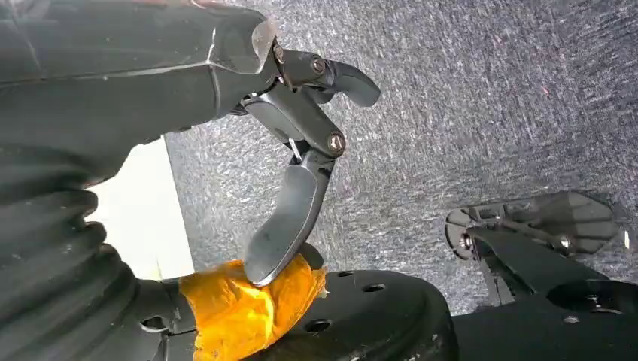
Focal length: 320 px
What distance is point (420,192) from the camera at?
0.64 meters
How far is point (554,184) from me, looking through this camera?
0.50 meters
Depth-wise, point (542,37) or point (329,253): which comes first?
Point (542,37)
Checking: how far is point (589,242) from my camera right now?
0.47 meters
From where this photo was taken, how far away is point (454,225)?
0.60 meters
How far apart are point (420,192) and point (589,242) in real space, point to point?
0.27 meters
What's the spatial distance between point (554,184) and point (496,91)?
0.17 meters
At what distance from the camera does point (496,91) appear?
0.53 meters
